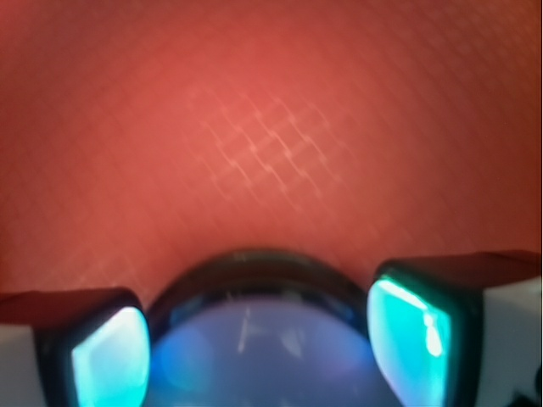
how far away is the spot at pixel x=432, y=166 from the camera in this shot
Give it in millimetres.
90

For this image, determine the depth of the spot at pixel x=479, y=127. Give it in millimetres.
90

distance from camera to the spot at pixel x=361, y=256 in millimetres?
90

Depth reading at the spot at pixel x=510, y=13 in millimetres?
89

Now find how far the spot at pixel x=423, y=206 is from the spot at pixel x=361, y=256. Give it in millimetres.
26

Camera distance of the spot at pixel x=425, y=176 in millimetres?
90

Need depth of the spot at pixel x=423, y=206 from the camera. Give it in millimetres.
90

